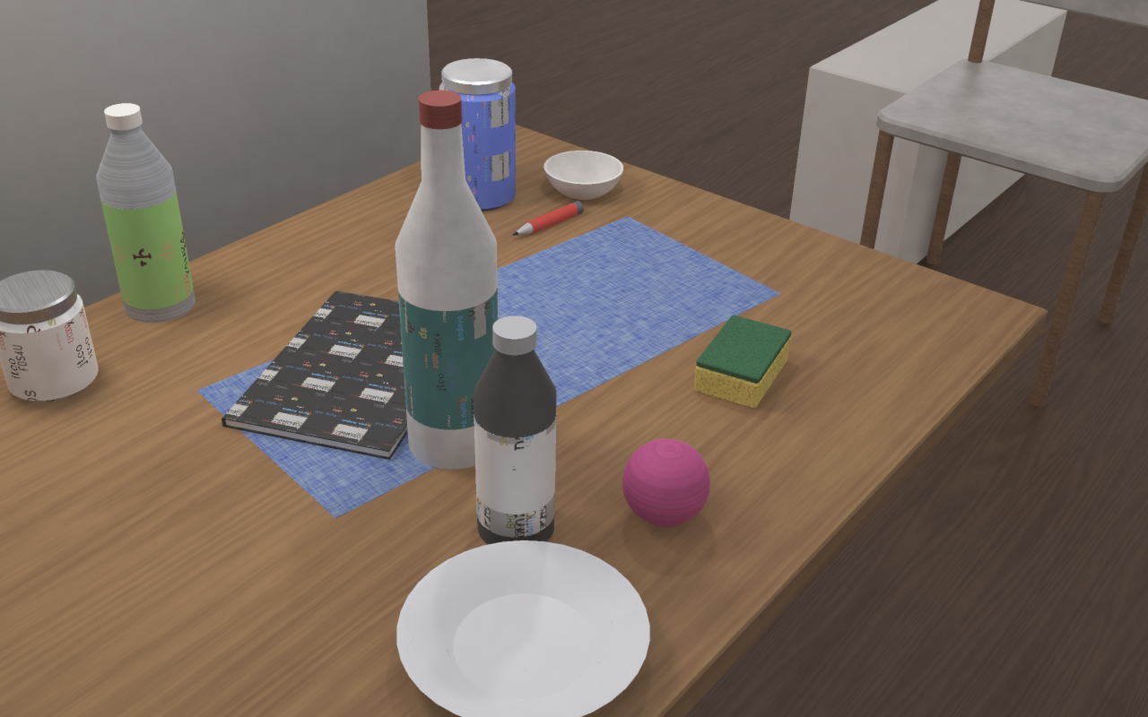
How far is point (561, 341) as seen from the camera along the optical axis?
114.4 cm

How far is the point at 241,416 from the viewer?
3.342ft

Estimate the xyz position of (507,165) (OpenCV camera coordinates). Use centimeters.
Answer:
(-7.4, -21.5, 134.5)

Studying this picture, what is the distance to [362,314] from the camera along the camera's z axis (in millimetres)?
1159

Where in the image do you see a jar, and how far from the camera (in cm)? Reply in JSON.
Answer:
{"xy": [486, 127], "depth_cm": 130.5}

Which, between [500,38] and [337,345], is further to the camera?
[500,38]

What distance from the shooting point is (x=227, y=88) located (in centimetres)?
140.1

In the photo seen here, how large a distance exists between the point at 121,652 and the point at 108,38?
71.9cm

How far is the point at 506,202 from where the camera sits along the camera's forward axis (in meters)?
1.369

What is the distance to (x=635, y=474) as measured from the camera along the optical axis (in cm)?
89.9

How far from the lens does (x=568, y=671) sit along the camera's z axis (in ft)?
2.625

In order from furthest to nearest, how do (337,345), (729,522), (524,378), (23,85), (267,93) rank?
(267,93) > (23,85) > (337,345) > (729,522) > (524,378)

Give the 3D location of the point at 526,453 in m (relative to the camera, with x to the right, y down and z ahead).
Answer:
(-0.033, 0.067, 0.851)

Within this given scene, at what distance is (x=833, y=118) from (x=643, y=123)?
878 mm

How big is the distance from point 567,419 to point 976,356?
15.74 inches

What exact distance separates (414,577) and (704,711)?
862 mm

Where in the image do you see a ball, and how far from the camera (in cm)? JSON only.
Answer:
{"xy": [665, 482], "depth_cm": 88.7}

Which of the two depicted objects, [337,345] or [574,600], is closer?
[574,600]

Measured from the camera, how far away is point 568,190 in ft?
4.494
